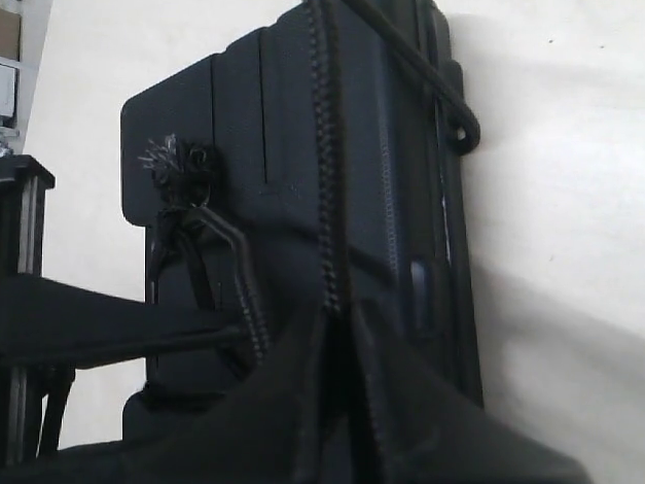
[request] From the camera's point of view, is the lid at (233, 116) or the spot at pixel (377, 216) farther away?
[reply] The lid at (233, 116).
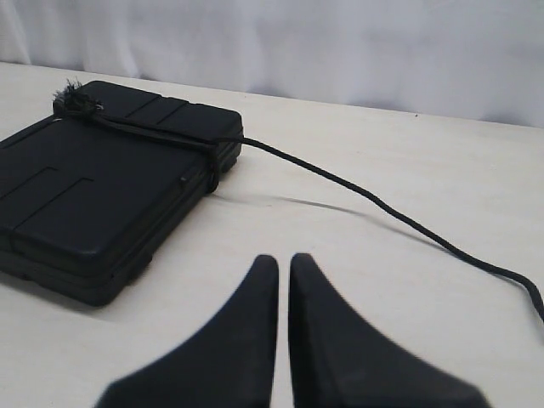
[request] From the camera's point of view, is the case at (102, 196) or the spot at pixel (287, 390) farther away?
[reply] The case at (102, 196).
